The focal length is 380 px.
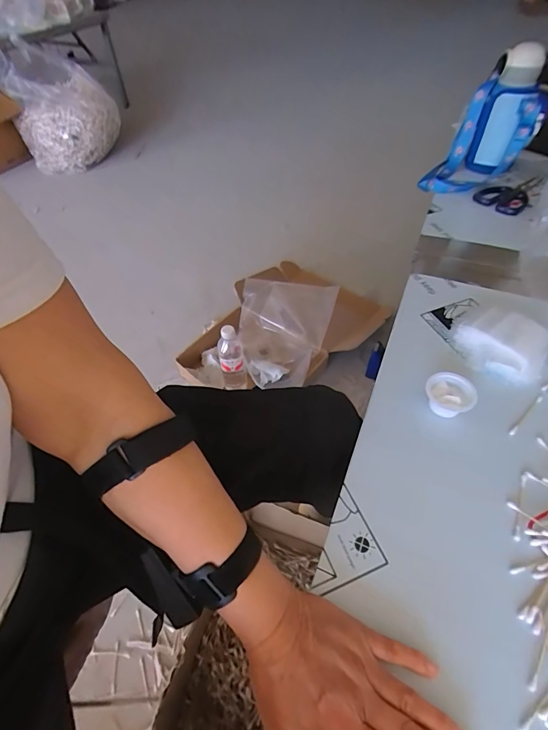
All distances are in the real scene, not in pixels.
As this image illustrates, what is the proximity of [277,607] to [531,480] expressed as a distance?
0.288 m

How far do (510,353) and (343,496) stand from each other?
0.269m

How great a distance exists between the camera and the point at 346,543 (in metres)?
0.363

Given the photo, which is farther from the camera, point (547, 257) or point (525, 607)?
point (547, 257)

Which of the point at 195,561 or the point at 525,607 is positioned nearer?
the point at 195,561

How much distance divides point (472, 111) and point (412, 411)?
27.96 inches

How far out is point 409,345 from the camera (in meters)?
0.514

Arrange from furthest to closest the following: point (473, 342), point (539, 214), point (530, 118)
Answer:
1. point (530, 118)
2. point (539, 214)
3. point (473, 342)

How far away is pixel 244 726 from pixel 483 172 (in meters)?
1.095

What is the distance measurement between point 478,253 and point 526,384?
1.012 ft

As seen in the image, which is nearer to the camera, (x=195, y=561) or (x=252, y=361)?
(x=195, y=561)

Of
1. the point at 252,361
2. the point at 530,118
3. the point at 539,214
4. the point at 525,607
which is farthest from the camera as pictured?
the point at 252,361

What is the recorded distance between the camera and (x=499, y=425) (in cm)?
42.8

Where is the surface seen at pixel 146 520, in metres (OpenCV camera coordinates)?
(-0.091, 0.111, 0.270)

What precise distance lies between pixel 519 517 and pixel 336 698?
0.768 feet

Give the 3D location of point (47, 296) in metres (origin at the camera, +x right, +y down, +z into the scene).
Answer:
(-0.124, -0.037, 0.207)

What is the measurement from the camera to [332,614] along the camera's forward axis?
1.021 feet

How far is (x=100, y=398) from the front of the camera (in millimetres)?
237

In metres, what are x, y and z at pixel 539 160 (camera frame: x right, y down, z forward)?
(0.572, -0.441, 0.818)

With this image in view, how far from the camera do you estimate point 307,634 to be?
0.294 meters

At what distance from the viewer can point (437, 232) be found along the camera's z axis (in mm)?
687

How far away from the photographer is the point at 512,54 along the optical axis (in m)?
0.636

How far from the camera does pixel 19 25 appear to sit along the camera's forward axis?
1.900 meters
